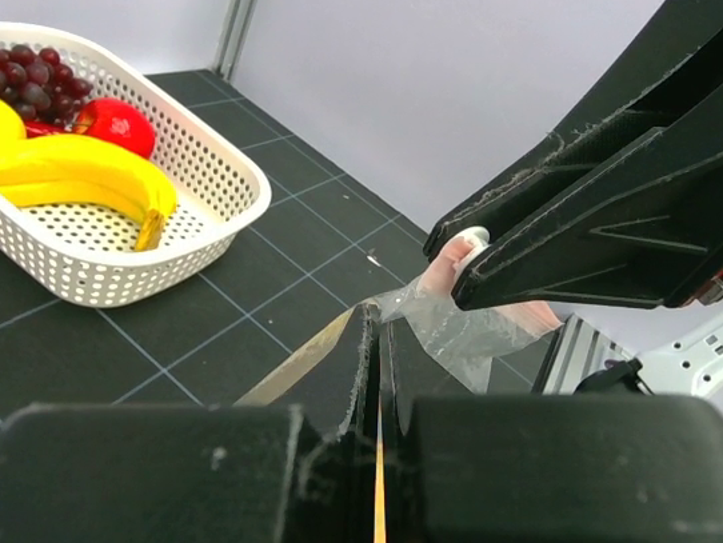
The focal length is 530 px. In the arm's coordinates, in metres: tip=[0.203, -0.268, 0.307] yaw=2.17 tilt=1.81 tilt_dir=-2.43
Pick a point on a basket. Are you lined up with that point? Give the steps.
Basket: pixel (74, 247)
Spot straight below the gripper: (379, 321)
Gap right in the picture: about -0.159 m
Gap up in the picture: about 0.204 m
Picture right, in the arm's axes = (cos(yaw), sin(yaw)) = (cos(2.17), sin(2.17)) = (-0.564, 0.826)
Picture up, in the arm's axes = (-sin(yaw), cos(yaw)) = (-0.826, -0.564)
Move = gap right * picture right + gap up * picture up = -0.159 * (-0.564, 0.826) + 0.204 * (-0.826, -0.564) = (-0.079, -0.246) m
Goal = tip + move = (0.203, -0.268) + (-0.079, -0.246) = (0.124, -0.514) m
Length of the move = sqrt((-0.079)^2 + (-0.246)^2) = 0.258 m
Lined up (within 0.02 m)? 0.258 >= 0.02, so no
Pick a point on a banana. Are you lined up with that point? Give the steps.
Banana: pixel (50, 160)
Spot straight below the gripper: (379, 321)
Gap right in the picture: about -0.231 m
Gap up in the picture: about 0.321 m
Picture right, in the arm's axes = (cos(yaw), sin(yaw)) = (cos(2.17), sin(2.17)) = (-0.564, 0.826)
Picture up, in the arm's axes = (-sin(yaw), cos(yaw)) = (-0.826, -0.564)
Move = gap right * picture right + gap up * picture up = -0.231 * (-0.564, 0.826) + 0.321 * (-0.826, -0.564) = (-0.135, -0.372) m
Goal = tip + move = (0.203, -0.268) + (-0.135, -0.372) = (0.068, -0.640) m
Length of the move = sqrt((-0.135)^2 + (-0.372)^2) = 0.396 m
Lined up (within 0.02 m)? 0.396 >= 0.02, so no
